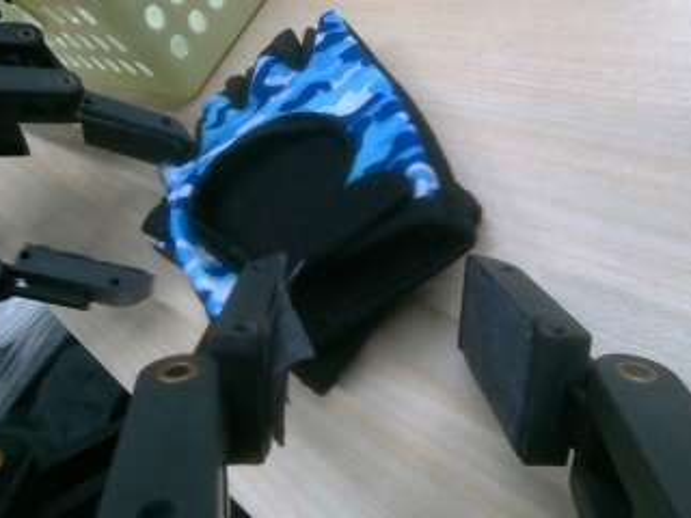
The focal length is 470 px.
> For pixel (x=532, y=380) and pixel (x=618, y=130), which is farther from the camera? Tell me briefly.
I think pixel (x=618, y=130).
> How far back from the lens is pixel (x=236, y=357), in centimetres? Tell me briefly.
Roughly 6.9 centimetres.
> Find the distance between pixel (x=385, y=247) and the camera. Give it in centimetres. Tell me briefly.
Roughly 10.5 centimetres.
